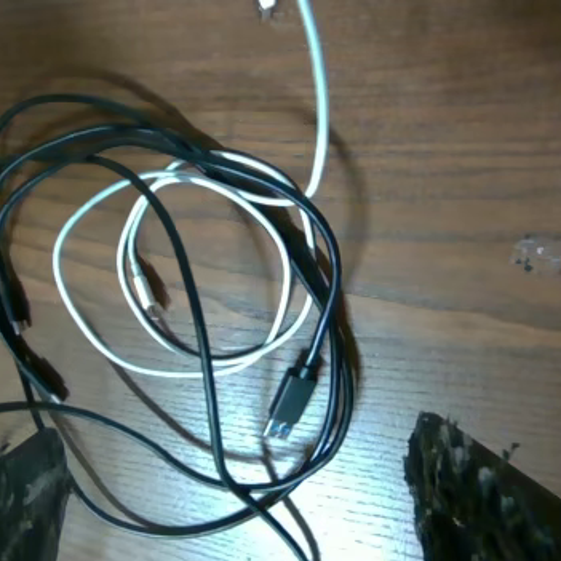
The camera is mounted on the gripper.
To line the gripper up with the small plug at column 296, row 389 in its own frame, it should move 3.4 cm to the right and 7.6 cm down.
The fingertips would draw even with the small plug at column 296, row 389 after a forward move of 13.3 cm.
